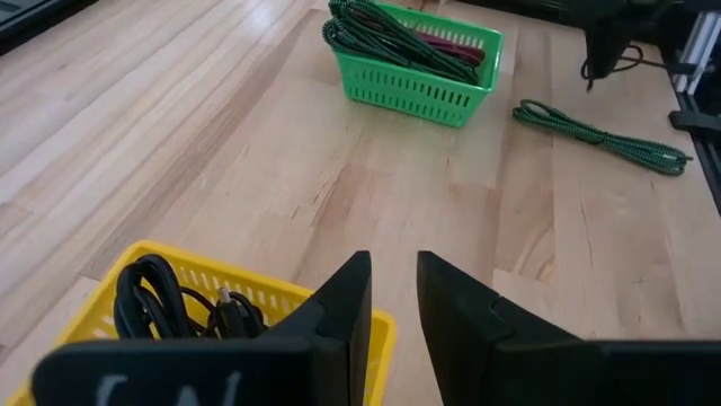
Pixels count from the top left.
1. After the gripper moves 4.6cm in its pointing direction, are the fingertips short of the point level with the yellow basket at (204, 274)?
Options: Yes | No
Yes
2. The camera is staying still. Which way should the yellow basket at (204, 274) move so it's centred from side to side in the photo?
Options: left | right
right
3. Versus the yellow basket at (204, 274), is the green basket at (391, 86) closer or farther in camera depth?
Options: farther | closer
farther
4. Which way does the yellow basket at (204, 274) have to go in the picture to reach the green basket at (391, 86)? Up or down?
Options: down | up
up
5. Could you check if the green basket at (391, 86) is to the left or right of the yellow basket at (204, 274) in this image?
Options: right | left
right
